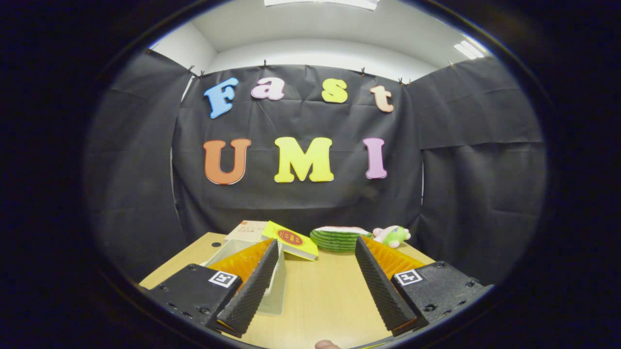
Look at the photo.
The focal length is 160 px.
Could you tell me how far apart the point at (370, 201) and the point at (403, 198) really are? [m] 0.269
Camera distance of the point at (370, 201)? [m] 1.001
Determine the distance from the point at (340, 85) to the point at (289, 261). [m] 1.356
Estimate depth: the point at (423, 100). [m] 0.931
